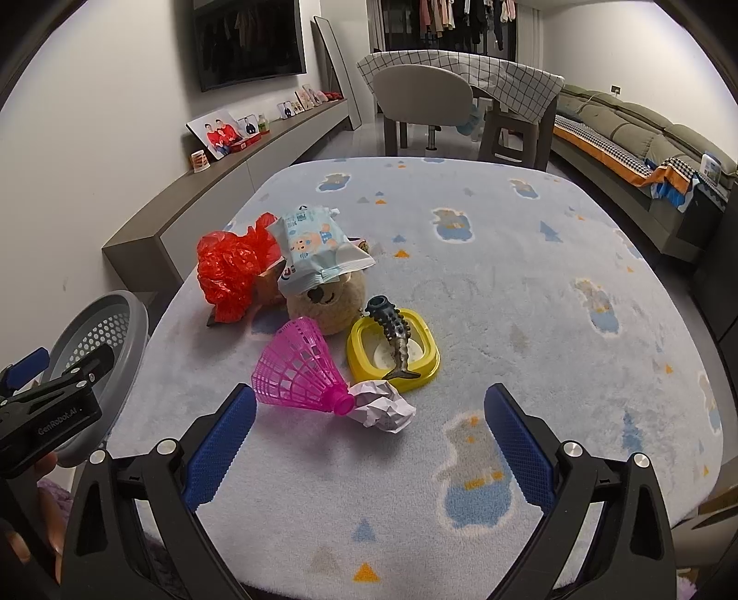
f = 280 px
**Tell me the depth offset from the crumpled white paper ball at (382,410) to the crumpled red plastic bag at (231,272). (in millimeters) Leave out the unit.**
61

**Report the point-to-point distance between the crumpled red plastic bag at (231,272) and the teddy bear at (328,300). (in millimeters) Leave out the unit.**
92

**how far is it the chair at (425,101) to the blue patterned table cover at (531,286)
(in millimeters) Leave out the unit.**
835

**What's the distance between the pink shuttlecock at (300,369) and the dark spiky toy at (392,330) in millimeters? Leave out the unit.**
74

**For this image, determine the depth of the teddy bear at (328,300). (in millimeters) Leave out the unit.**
221

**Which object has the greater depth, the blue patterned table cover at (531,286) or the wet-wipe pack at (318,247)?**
blue patterned table cover

